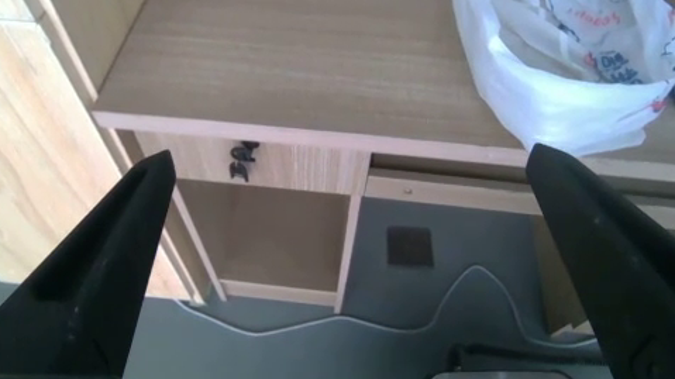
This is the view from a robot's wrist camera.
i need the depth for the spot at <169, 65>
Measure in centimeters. About 52.7 centimeters from the camera.
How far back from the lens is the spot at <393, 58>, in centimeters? The depth is 55.7 centimeters.
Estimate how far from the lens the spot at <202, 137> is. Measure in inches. Looks like 20.6 inches.
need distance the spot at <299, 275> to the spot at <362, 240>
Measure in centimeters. That's roughly 24.8 centimeters.
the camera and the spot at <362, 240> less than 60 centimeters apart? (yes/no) no
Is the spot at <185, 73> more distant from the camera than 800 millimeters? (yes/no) no
